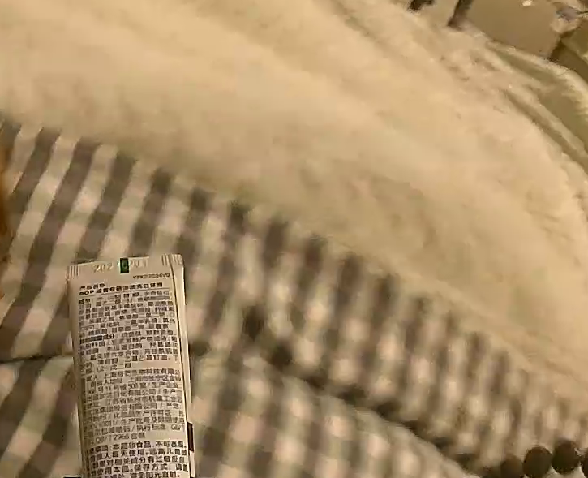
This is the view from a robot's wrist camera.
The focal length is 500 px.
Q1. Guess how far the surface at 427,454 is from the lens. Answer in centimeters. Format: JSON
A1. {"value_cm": 20.2}

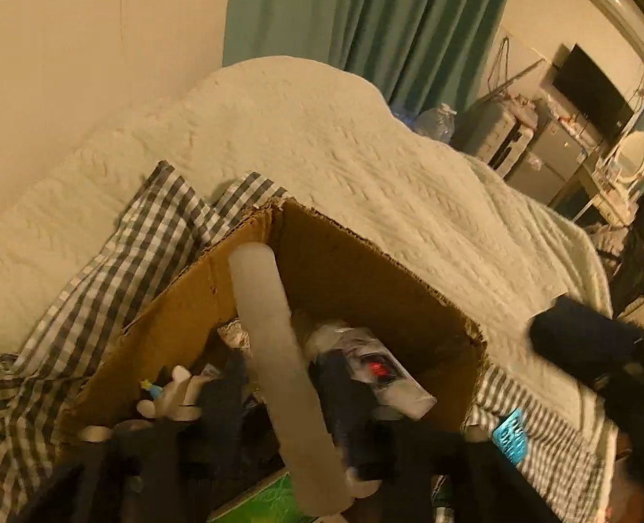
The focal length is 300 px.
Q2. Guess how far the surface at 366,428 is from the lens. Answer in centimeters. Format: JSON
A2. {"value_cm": 6.9}

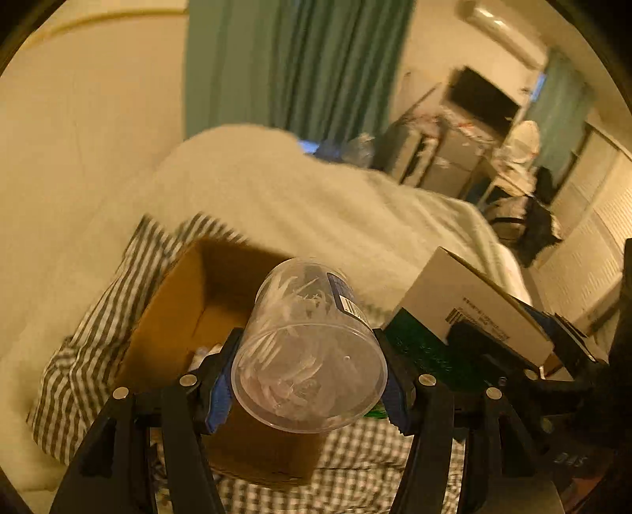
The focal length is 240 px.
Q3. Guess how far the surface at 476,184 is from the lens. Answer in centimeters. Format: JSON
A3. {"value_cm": 179.4}

